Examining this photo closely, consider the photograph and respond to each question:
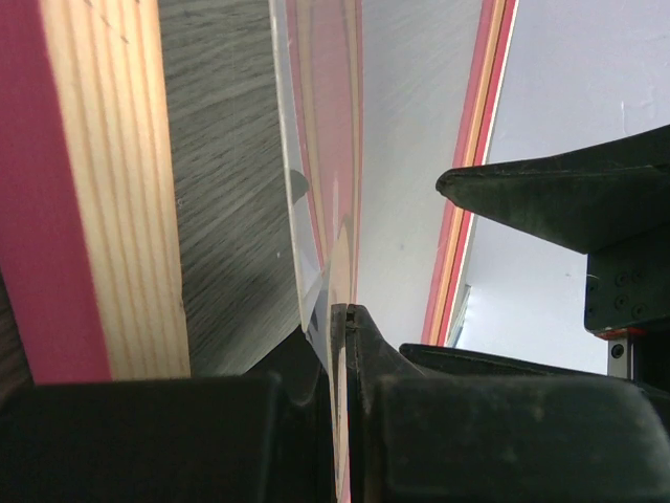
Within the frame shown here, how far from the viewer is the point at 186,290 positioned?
10.3 cm

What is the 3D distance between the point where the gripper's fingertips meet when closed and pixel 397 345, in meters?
0.18

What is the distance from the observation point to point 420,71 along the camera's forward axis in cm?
21.3

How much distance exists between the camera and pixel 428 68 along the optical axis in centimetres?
22.3

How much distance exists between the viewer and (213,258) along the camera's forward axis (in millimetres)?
108

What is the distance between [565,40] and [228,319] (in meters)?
0.50

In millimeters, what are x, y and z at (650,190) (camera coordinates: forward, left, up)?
(149, -108, 21)

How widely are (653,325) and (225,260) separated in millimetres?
149

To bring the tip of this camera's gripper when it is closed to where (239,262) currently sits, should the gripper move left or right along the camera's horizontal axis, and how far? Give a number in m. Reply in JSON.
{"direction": "left", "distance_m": 0.028}

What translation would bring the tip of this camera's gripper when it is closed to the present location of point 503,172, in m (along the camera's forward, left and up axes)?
(0.015, -0.059, 0.048)

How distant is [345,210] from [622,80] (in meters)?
0.44

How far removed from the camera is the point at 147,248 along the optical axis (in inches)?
3.37

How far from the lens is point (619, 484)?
0.096 feet

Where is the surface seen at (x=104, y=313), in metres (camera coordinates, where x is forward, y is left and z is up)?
(0.079, 0.040, -0.011)

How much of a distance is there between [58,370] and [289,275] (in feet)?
0.25

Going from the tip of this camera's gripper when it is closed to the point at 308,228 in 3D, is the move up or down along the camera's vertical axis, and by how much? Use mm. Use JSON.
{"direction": "up", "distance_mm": 26}

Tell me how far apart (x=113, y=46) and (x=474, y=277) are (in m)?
0.69

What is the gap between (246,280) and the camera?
0.12 m

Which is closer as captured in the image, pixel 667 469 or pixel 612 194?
pixel 667 469

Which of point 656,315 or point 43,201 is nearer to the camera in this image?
point 43,201

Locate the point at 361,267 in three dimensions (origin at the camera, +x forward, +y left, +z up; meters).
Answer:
(0.209, -0.013, -0.008)

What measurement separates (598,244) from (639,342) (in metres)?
0.04

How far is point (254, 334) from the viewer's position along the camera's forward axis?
136 millimetres

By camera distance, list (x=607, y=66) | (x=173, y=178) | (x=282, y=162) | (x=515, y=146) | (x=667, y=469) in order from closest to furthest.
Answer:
(x=667, y=469), (x=173, y=178), (x=282, y=162), (x=607, y=66), (x=515, y=146)

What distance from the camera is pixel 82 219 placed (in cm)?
7.1

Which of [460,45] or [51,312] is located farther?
[460,45]

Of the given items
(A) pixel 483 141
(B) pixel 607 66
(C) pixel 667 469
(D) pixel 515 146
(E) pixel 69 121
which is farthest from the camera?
(D) pixel 515 146
